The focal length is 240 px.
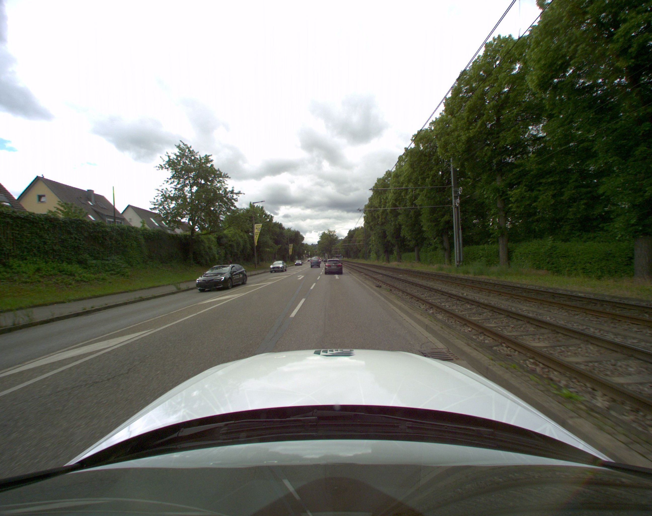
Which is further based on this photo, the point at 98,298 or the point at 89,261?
the point at 89,261

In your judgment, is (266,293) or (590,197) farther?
(590,197)

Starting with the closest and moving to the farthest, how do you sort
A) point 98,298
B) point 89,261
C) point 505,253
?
point 98,298 → point 89,261 → point 505,253

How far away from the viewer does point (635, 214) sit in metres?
9.38

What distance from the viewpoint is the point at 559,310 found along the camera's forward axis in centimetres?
687

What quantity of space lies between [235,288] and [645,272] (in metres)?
18.5

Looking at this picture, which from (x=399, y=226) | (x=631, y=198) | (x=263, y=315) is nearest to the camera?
(x=263, y=315)

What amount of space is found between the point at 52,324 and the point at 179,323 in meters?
4.14

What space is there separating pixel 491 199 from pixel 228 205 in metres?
22.7

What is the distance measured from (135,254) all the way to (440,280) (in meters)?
22.3

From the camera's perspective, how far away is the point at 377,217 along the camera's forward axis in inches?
1844

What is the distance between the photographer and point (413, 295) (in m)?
9.81

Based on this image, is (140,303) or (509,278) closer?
(140,303)

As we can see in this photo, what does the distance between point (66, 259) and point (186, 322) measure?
14209mm

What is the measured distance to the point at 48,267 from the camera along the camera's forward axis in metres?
12.7

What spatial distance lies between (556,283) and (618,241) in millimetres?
4624

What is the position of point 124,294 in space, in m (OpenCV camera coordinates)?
(-10.48, 1.91, 12.43)

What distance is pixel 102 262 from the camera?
15.9 metres

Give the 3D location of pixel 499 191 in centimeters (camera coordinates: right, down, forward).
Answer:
(1189, -450, 1712)

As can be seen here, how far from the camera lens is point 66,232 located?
46.7 feet

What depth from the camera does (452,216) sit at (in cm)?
2398

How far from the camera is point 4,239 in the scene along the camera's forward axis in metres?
11.4

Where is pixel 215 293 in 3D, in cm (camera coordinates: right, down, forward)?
(-574, 182, 1217)
